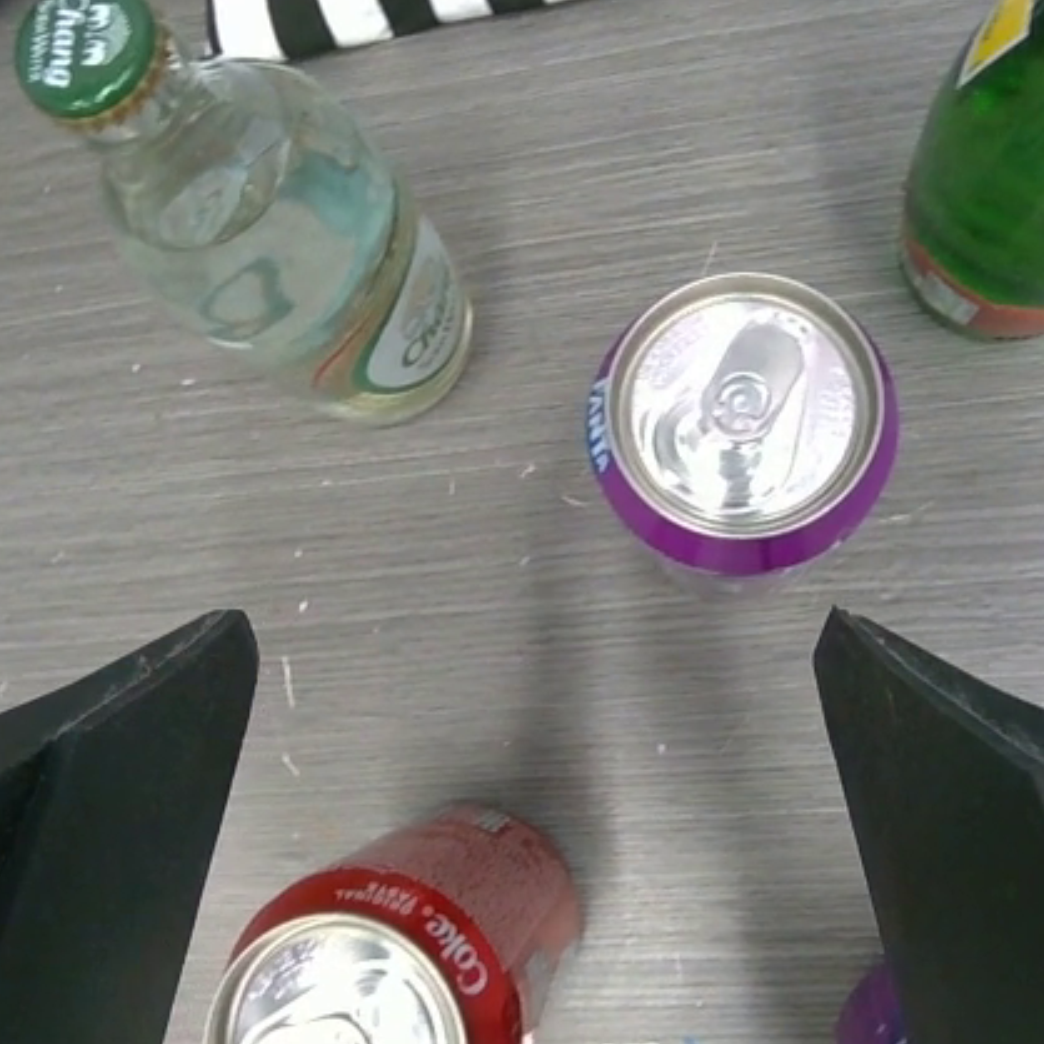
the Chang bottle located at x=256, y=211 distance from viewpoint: 20.3 cm
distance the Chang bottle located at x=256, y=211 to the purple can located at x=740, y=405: 10.7 cm
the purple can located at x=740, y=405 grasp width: 5.9 cm
